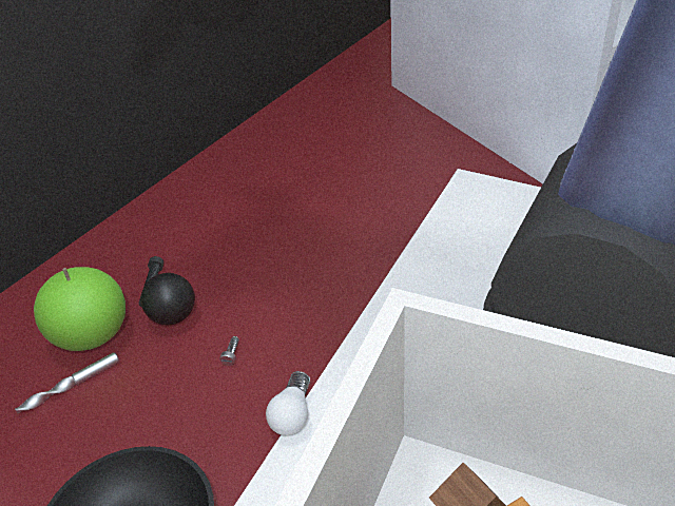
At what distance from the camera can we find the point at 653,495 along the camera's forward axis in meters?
0.384

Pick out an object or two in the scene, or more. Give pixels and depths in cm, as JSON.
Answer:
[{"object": "bolt", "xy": [229, 354], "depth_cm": 50.0}, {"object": "ball", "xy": [168, 298], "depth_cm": 51.6}, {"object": "bulb", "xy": [289, 406], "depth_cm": 44.1}]

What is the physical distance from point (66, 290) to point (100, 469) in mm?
135

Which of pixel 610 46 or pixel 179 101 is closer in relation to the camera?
pixel 610 46

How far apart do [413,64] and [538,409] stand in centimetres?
49.0

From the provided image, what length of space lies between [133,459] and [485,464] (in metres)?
0.215

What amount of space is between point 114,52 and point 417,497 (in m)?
0.594

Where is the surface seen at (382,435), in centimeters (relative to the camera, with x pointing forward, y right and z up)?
(39.0, 2.5, -10.3)

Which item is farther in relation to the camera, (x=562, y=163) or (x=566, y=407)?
(x=562, y=163)

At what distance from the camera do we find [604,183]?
364mm

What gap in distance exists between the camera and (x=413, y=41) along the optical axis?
752 mm

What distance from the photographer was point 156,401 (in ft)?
1.595

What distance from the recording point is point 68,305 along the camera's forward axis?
0.490 metres

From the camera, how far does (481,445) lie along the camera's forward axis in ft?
1.376

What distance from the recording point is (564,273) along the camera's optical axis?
1.261 feet

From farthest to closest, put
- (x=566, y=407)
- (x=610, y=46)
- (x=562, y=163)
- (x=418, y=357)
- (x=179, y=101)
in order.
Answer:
(x=179, y=101) > (x=610, y=46) > (x=562, y=163) > (x=418, y=357) > (x=566, y=407)

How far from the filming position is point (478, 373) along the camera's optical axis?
1.249 feet

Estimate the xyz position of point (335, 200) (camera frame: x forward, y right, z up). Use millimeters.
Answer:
(655, -1, 49)
